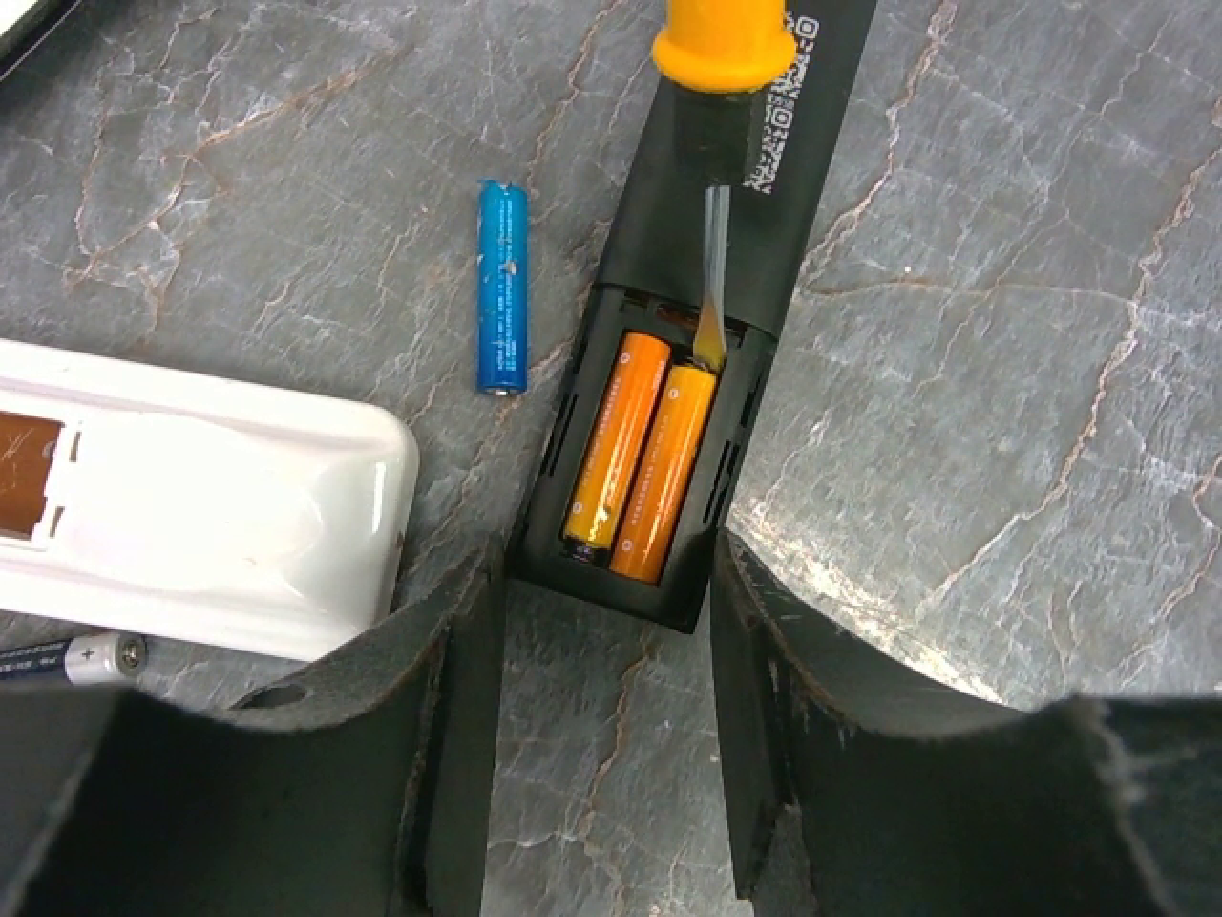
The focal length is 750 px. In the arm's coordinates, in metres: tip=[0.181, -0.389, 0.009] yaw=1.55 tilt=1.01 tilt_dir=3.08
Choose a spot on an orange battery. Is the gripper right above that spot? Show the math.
Orange battery: pixel (659, 488)
Where the gripper would land: (611, 558)
Error right in the picture: about 0.010 m
Error up in the picture: about 0.013 m
Picture right, in the arm's axes = (cos(yaw), sin(yaw)) = (cos(1.55), sin(1.55)) = (0.021, 1.000)
Picture up, in the arm's axes = (-sin(yaw), cos(yaw)) = (-1.000, 0.021)
Move = error right * picture right + error up * picture up = 0.010 * (0.021, 1.000) + 0.013 * (-1.000, 0.021) = (-0.013, 0.010) m
Goal = tip + move = (0.181, -0.389) + (-0.013, 0.010) = (0.168, -0.379) m
Distance to move = sqrt((-0.013)^2 + 0.010^2) = 0.016 m
Lined up (within 0.02 m)? 0.016 < 0.02, so yes
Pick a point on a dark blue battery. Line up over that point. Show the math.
Dark blue battery: pixel (503, 201)
Where the gripper would land: (611, 558)
Error right in the picture: about -0.022 m
Error up in the picture: about 0.073 m
Picture right, in the arm's axes = (cos(yaw), sin(yaw)) = (cos(1.55), sin(1.55)) = (0.021, 1.000)
Picture up, in the arm's axes = (-sin(yaw), cos(yaw)) = (-1.000, 0.021)
Move = error right * picture right + error up * picture up = -0.022 * (0.021, 1.000) + 0.073 * (-1.000, 0.021) = (-0.073, -0.020) m
Goal = tip + move = (0.181, -0.389) + (-0.073, -0.020) = (0.108, -0.409) m
Distance to move = sqrt((-0.073)^2 + (-0.020)^2) = 0.076 m
Lined up before the move (within 0.02 m)? 0.076 >= 0.02, so no
